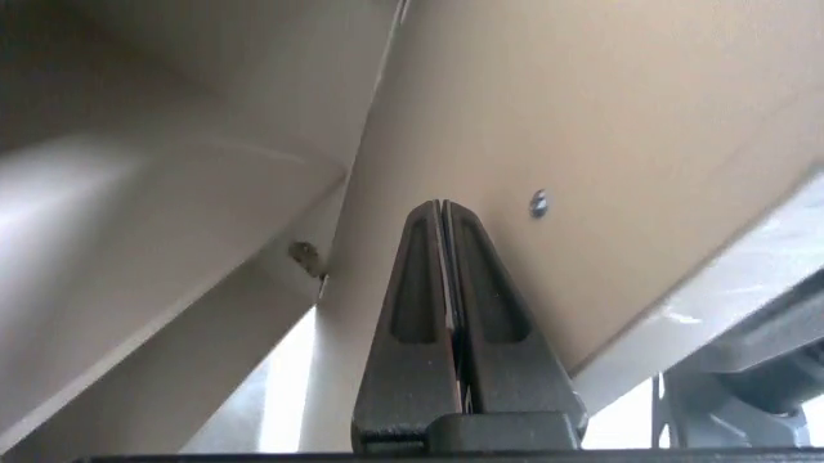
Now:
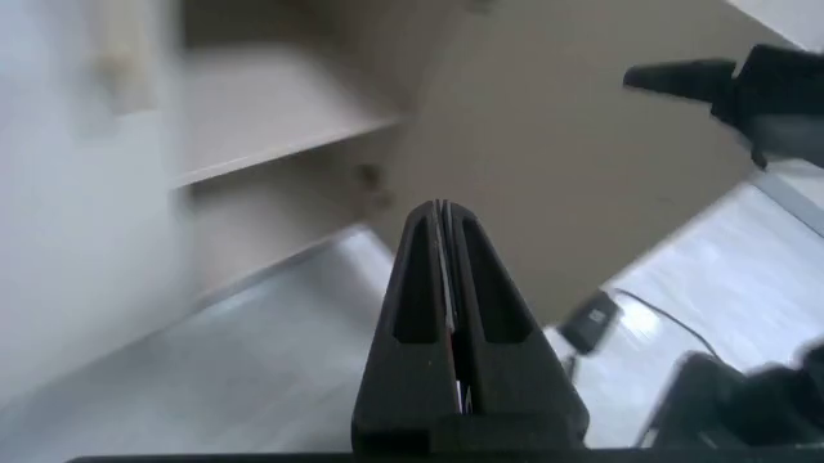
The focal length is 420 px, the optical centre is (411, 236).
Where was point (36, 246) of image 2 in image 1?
out of view
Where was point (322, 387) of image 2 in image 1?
out of view
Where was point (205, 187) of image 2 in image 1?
hidden
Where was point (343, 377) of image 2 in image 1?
out of view
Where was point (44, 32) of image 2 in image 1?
out of view
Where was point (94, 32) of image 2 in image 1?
out of view
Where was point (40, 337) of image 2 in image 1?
out of view
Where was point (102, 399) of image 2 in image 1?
out of view
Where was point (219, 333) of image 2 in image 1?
out of view
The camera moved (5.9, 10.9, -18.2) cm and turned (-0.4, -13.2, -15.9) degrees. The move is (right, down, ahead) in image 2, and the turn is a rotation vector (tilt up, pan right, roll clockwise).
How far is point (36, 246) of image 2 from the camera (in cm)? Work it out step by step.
Match in image 1: out of view, so can't triangulate
Estimated depth ≈ 37.8 cm
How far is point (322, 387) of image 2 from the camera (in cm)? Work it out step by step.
Match in image 1: out of view, so can't triangulate
Estimated depth ≈ 79.4 cm
